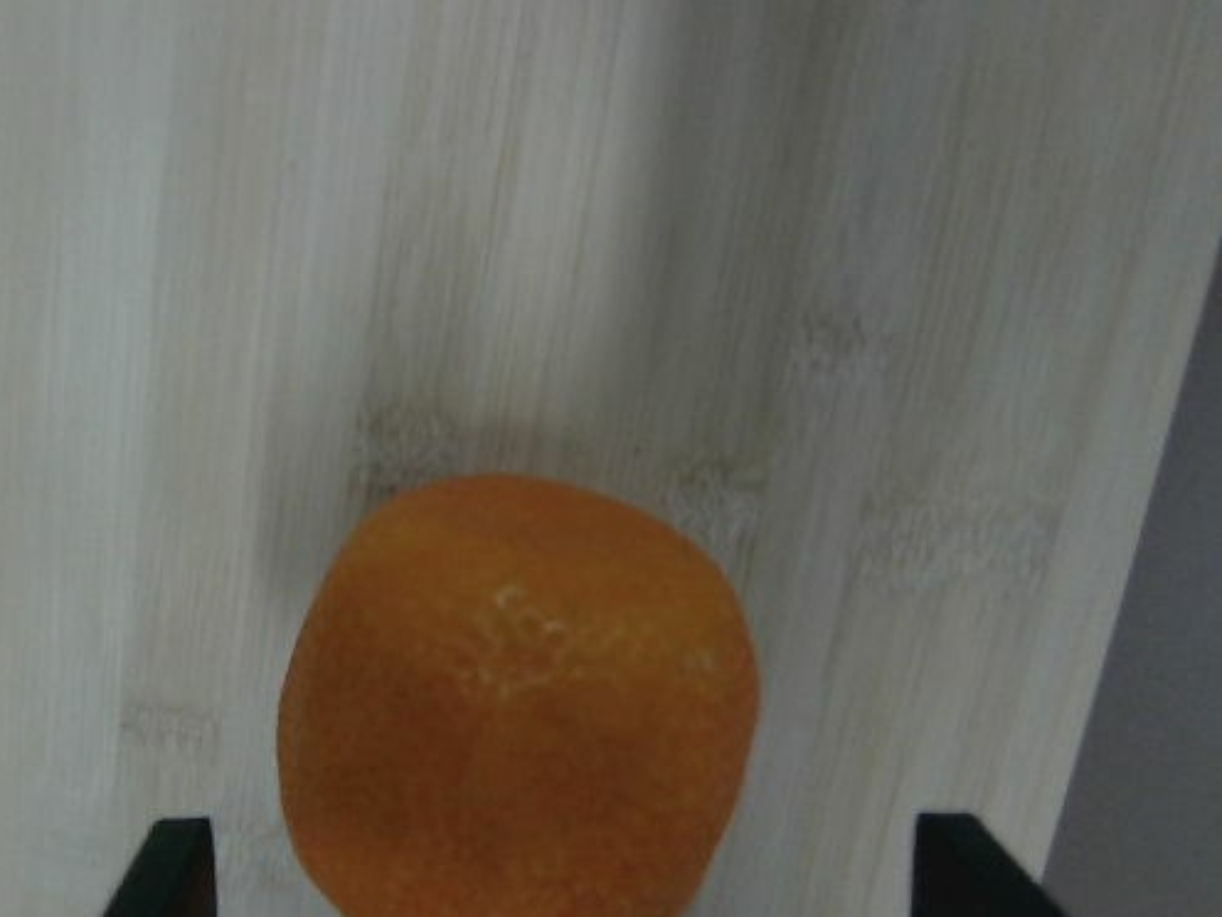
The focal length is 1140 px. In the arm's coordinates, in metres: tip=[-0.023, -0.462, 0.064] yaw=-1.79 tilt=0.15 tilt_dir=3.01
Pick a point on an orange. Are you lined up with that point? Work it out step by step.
Orange: at (521, 725)
Spot straight below the gripper: (553, 844)
Error right in the picture ≈ -0.005 m
Error up in the picture ≈ 0.024 m
Picture right, in the arm's axes = (cos(yaw), sin(yaw)) = (cos(-1.79), sin(-1.79)) = (-0.217, -0.976)
Picture up, in the arm's axes = (-sin(yaw), cos(yaw)) = (0.976, -0.217)
Move = error right * picture right + error up * picture up = -0.005 * (-0.217, -0.976) + 0.024 * (0.976, -0.217) = (0.025, 0.000) m
New position = tip + move = (-0.023, -0.462) + (0.025, 0.000) = (0.002, -0.462) m
Distance to move = sqrt(0.025^2 + 0.000^2) = 0.025 m
Lined up (within 0.02 m)? 0.025 >= 0.02, so no
